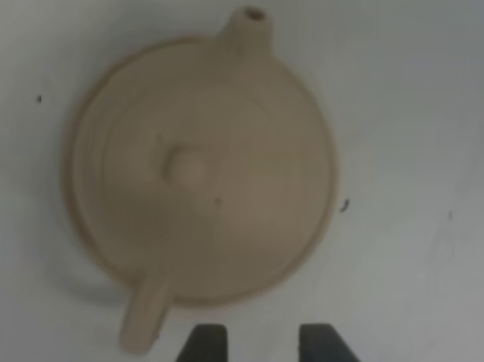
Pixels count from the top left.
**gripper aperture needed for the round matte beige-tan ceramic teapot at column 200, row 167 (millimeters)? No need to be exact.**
108 mm

